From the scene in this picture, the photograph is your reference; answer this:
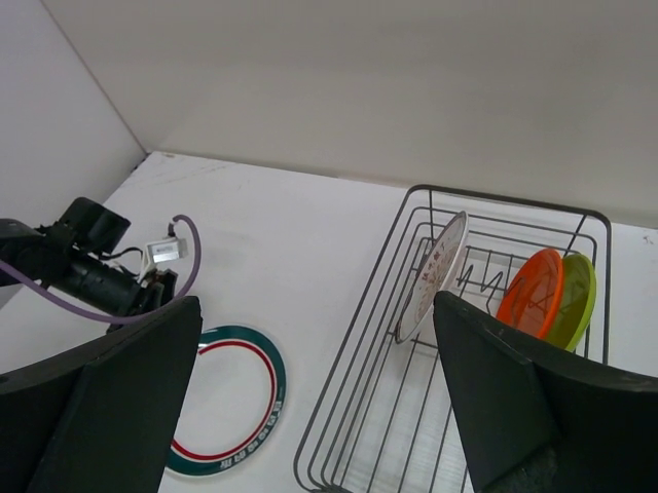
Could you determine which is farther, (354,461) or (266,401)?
(266,401)

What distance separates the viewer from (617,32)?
1.406ft

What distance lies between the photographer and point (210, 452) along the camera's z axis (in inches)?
19.56

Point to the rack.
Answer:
(492, 199)

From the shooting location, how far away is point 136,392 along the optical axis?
99mm

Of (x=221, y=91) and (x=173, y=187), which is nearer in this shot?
(x=221, y=91)

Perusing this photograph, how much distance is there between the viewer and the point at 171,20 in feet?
2.126

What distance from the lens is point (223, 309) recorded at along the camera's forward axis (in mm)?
636

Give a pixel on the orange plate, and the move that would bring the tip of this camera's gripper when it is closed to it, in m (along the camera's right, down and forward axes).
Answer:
(533, 293), offset (0.233, 0.030, 0.306)

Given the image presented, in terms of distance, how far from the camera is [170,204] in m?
0.821

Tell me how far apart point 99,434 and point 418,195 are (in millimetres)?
671

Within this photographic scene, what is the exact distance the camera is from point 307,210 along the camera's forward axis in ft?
2.419

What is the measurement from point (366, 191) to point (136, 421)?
668 millimetres

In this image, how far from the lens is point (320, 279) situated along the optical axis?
0.637m

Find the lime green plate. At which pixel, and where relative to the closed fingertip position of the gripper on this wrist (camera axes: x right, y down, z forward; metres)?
(581, 293), offset (0.257, 0.025, 0.255)

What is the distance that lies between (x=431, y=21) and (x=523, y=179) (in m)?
0.274

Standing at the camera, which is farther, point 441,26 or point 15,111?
point 15,111

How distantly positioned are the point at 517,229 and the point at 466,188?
108 mm

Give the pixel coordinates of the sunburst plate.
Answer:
(437, 272)

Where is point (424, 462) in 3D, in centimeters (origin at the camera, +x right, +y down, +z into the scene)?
(10.5, 24.0, 45.2)

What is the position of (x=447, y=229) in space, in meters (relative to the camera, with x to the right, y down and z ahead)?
(0.155, -0.026, 0.539)
